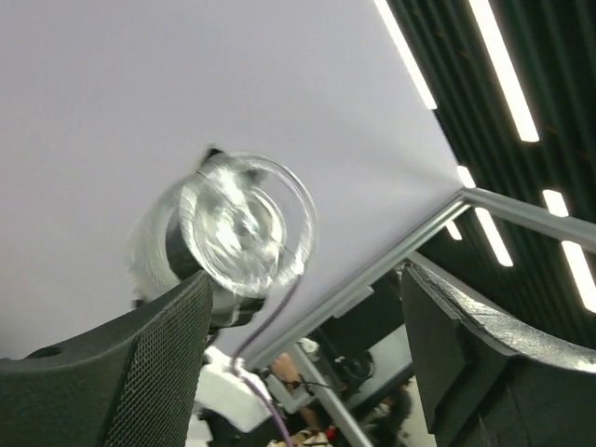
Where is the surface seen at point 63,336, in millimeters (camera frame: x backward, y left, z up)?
(-759, 436, -211)

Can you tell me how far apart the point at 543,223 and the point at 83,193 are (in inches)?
30.84

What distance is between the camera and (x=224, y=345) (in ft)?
2.779

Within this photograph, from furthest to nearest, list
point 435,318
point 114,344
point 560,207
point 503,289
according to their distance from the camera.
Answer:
point 503,289
point 560,207
point 435,318
point 114,344

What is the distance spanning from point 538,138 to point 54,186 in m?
2.340

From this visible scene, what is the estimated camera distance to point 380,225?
33.58 inches

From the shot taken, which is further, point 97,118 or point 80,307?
point 80,307

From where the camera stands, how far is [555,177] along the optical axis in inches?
90.23

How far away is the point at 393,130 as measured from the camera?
791mm

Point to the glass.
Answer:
[236, 229]

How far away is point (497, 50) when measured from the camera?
1.999 m

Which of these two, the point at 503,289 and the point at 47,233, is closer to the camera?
the point at 47,233

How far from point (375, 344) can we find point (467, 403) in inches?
34.92

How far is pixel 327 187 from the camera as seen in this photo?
795mm

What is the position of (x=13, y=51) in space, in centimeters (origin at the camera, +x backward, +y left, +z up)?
(-61.3, 42.7, 25.8)

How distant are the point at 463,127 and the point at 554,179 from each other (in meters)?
0.757

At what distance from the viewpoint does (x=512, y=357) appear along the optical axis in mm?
70

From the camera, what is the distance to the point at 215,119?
2.317 ft
